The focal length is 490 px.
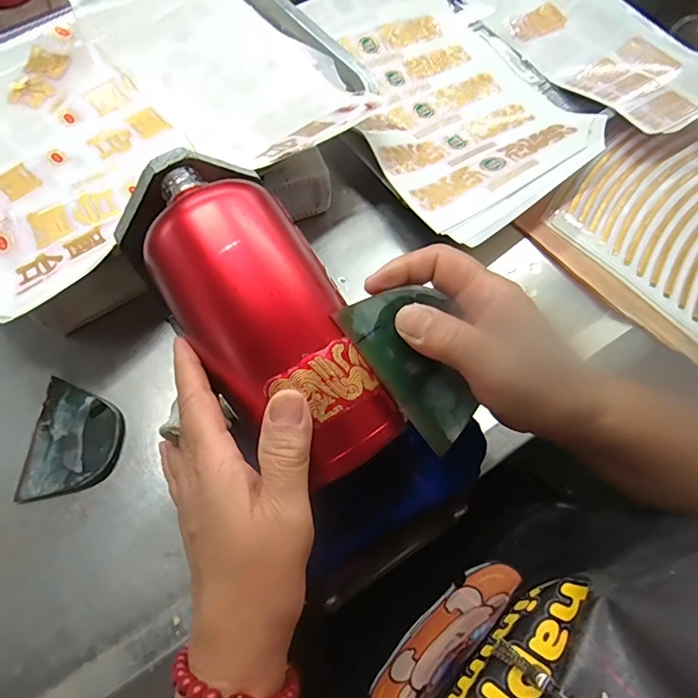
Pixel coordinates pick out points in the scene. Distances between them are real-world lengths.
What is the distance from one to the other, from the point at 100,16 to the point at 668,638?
573 mm

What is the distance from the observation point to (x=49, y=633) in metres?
0.297

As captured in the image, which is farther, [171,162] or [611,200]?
[611,200]

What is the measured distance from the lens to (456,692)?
22.8 cm

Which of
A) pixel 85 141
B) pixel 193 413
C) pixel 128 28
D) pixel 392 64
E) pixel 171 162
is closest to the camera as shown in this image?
pixel 193 413

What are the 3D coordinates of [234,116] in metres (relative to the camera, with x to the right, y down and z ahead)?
(-0.093, -0.190, 0.398)

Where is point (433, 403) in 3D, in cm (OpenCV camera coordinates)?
(4.4, 2.8, 25.2)

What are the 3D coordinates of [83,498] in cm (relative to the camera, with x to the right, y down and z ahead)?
(-17.6, 9.9, 32.2)

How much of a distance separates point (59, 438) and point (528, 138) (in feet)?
1.496

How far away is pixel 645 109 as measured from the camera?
44.9cm

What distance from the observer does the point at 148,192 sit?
28.4cm

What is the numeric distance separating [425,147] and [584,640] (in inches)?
15.42

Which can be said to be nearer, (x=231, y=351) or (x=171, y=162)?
(x=231, y=351)

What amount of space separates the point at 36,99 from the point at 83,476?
30.8 cm

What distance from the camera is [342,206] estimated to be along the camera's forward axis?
1.449 ft

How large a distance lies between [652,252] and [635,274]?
2.5 centimetres

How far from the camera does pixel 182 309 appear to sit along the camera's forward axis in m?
0.256

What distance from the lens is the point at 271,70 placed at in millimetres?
418

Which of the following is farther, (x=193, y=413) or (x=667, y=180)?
(x=667, y=180)

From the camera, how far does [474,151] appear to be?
17.44 inches

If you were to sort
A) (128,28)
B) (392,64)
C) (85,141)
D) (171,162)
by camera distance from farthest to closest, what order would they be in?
(392,64) > (128,28) > (85,141) > (171,162)

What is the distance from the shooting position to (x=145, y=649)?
292 millimetres

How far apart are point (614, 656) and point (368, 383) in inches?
5.78
